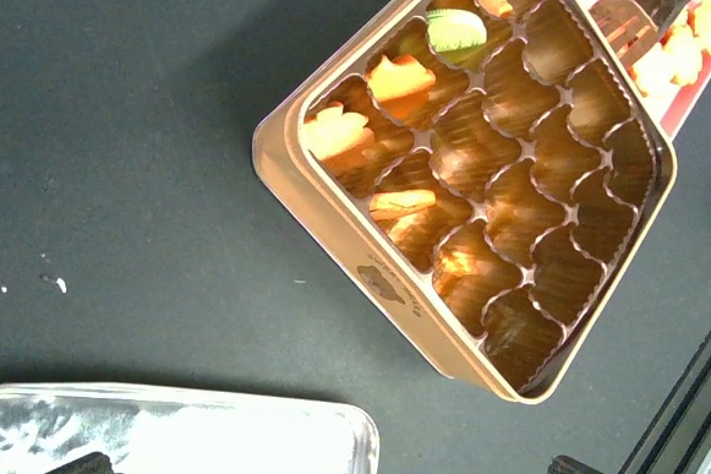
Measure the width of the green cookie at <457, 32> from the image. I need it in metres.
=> around 0.019 m
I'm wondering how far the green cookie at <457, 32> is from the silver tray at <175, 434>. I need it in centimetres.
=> around 22.2 cm
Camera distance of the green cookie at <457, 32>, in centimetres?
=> around 25.5 cm
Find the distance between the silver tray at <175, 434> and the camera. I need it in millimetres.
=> around 225 mm
